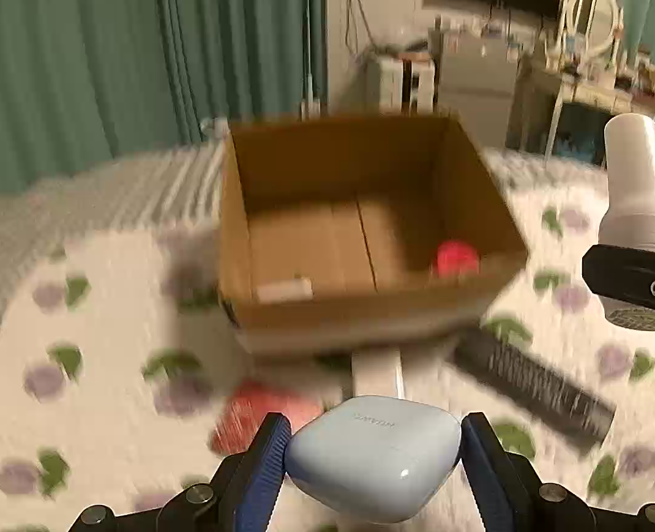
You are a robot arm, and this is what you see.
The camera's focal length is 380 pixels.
(1) does the camera sit more than 100 mm from the spot at pixel (x=180, y=507)
Solution: nope
(2) Are the camera and the spot at pixel (x=132, y=259) more than 300 mm apart?
Solution: yep
(3) Tell me the distance from the camera to the cardboard box @ (x=364, y=225). Measure in mm. Digits only.
Solution: 391
(4) What's the camera depth reading for the spot at pixel (x=213, y=451)? Measure in mm. Digits only.
Solution: 241
(5) Check which of the spot at pixel (x=108, y=524) and the spot at pixel (x=474, y=386) is farther from the camera.
Solution: spot at pixel (x=474, y=386)
(6) I'm checking: the spot at pixel (x=498, y=43) further than 670 mm from the camera?
Solution: yep
(7) Check whether the distance from the camera to the spot at pixel (x=267, y=487) exceeds 40 mm.
Solution: yep
